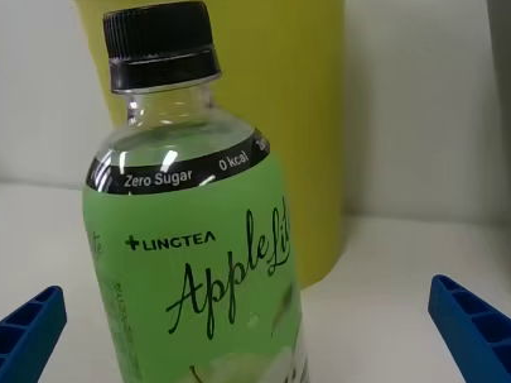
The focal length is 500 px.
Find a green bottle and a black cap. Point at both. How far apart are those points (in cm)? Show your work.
Green bottle: pixel (187, 228), depth ≈ 12.6 cm
Black cap: pixel (173, 42), depth ≈ 12.8 cm
Gap across the image ≈ 4.8 cm
Depth gap = 12.8 - 12.6 = 0.2 cm
Total distance = sqrt(gap across the image^2 + depth gap^2) = sqrt(4.8^2 + 0.2^2) = 4.8 cm
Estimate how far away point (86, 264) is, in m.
0.451
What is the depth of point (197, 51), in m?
0.132
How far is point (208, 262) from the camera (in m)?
0.129
